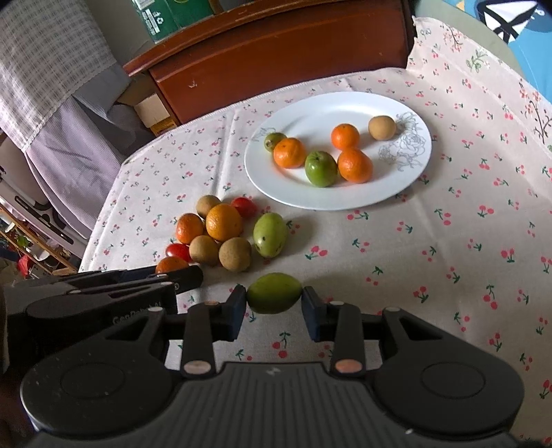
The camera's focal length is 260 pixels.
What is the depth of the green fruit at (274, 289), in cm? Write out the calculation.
Real size ≈ 2.3 cm
Edge pixels: (274, 272), (274, 314)
Apparent size = 314 - 272 = 42 px
Distance = focal length × real size / apparent size = 260 × 2.3 / 42 = 14.2 cm
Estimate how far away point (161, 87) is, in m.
0.363
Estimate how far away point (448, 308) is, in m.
0.136
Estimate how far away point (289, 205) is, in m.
0.219
